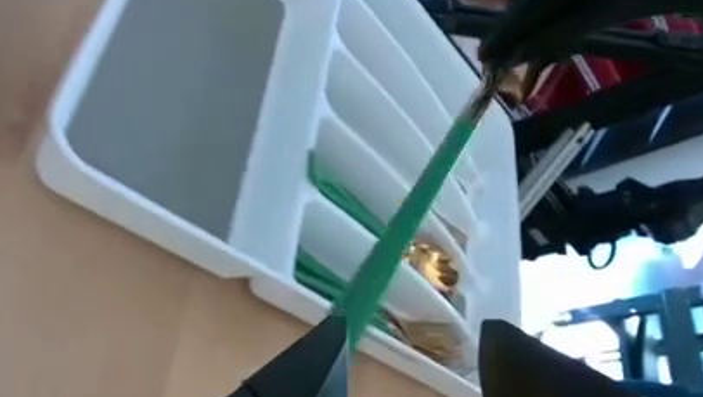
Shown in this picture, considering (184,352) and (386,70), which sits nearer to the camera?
(184,352)

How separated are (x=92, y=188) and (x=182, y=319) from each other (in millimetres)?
86

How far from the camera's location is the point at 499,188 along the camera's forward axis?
0.545 meters

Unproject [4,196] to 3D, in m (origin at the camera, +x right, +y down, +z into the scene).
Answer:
(-0.139, -0.001, 0.223)

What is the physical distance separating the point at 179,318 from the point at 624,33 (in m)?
0.462

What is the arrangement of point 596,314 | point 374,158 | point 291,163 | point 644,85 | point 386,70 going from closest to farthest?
point 291,163, point 374,158, point 386,70, point 644,85, point 596,314

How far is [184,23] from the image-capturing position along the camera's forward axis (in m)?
0.326

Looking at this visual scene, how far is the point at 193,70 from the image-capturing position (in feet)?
1.054

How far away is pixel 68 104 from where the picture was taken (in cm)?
20.6

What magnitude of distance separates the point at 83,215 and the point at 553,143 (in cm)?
49.9

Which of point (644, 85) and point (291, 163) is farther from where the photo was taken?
point (644, 85)

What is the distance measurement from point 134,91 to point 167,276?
0.095m

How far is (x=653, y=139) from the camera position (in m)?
3.004

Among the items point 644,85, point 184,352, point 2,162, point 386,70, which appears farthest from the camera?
point 644,85

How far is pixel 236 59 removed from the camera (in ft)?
1.151

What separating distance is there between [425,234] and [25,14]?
0.280 meters

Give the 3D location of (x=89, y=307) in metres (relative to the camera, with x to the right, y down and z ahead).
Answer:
(-0.112, 0.047, 0.236)

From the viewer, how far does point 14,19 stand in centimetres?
25.0

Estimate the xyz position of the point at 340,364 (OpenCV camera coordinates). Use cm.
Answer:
(-0.2, 2.5, 8.2)

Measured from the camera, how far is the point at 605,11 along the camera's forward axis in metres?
0.211

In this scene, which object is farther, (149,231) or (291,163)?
(291,163)

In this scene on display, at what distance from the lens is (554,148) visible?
602 millimetres

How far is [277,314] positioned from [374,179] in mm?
112
